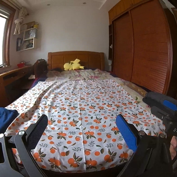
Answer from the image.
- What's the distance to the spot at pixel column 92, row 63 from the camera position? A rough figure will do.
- 2.1 metres
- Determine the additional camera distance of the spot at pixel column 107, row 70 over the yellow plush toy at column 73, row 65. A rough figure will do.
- 0.5 metres
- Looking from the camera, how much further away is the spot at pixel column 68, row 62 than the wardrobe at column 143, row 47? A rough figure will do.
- 1.1 metres
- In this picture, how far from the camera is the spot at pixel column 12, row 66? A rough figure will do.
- 1.3 metres
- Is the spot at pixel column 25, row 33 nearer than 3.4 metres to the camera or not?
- yes
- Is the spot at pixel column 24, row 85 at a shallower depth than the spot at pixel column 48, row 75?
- yes
